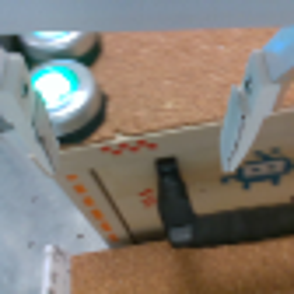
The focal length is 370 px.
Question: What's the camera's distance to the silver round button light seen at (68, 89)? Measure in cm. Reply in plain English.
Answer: Its depth is about 29 centimetres.

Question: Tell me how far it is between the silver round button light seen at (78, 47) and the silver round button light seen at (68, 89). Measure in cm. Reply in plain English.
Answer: roughly 6 centimetres

